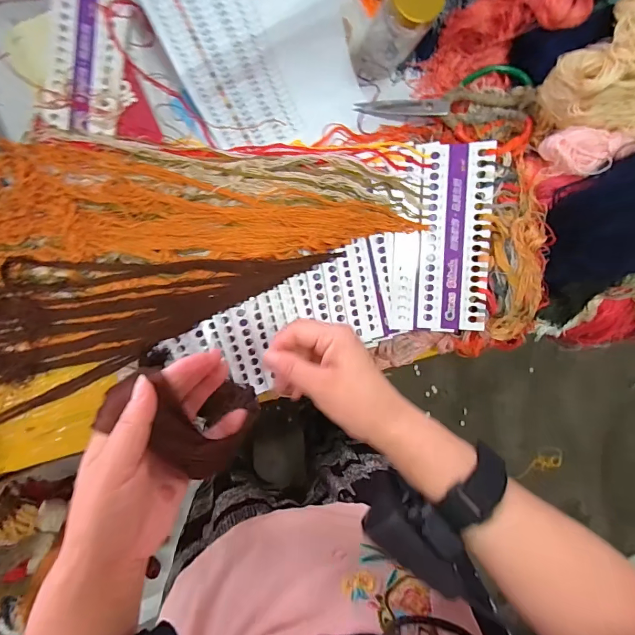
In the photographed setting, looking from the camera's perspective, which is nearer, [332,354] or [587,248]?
[332,354]

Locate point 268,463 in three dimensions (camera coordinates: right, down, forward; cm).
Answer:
(-13.5, 38.4, 107.5)

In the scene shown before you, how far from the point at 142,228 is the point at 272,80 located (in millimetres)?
253

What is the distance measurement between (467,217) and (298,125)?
0.840 feet

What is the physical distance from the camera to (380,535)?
0.28 m

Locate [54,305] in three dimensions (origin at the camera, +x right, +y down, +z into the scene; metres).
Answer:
(-0.344, -0.016, 0.494)

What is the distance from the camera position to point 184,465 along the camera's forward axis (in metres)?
0.26

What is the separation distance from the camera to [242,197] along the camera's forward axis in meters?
0.49

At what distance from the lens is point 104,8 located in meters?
0.43

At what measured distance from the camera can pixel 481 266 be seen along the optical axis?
52.6 centimetres

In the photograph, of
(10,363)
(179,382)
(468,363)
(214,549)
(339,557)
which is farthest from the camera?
(468,363)

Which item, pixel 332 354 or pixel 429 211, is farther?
pixel 429 211

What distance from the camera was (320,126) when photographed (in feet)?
1.73

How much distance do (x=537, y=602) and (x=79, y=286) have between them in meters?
0.54

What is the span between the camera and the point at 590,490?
135.8 centimetres

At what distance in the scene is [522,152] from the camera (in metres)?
0.50

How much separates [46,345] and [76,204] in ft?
0.63

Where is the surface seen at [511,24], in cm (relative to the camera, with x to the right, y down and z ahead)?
(23.9, -36.4, 48.4)

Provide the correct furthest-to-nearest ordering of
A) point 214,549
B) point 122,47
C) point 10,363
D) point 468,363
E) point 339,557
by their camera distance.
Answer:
point 468,363, point 10,363, point 122,47, point 214,549, point 339,557

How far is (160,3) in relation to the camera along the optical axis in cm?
40.7

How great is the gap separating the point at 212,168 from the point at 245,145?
0.06 meters

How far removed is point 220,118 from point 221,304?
243 millimetres

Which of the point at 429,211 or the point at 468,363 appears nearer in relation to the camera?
the point at 429,211
